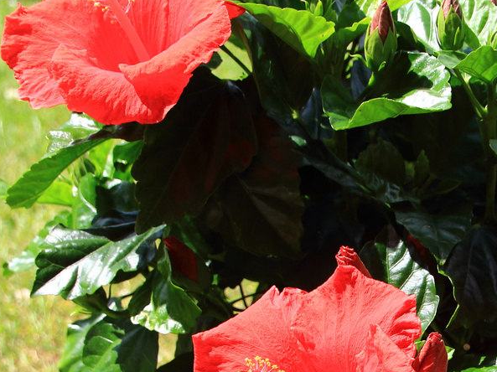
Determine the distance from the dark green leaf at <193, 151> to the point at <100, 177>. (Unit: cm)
Around 11.0 cm.
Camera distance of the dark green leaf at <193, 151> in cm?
Around 67.6 cm.
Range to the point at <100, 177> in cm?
Around 76.0 cm.
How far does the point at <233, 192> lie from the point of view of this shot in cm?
Around 68.5 cm.
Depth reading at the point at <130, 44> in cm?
Around 66.1 cm.
